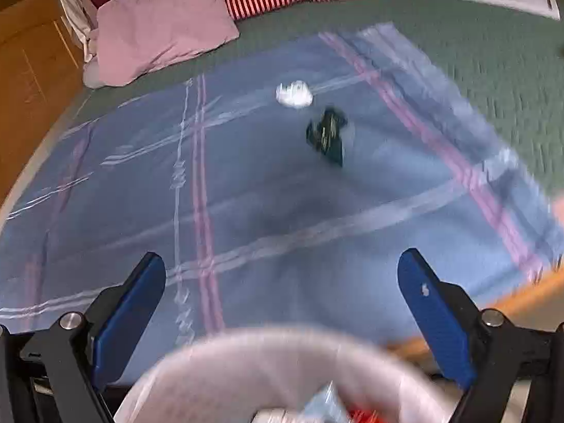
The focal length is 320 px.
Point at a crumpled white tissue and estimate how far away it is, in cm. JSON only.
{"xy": [294, 93], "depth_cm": 52.9}
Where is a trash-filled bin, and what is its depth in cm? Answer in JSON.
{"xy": [288, 416], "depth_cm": 21.3}
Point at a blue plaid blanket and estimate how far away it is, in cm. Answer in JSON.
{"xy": [236, 195], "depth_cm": 42.8}
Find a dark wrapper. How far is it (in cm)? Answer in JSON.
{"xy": [328, 134], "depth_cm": 40.7}
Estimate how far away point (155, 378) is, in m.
0.203
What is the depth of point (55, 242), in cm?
45.0
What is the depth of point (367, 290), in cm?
28.8
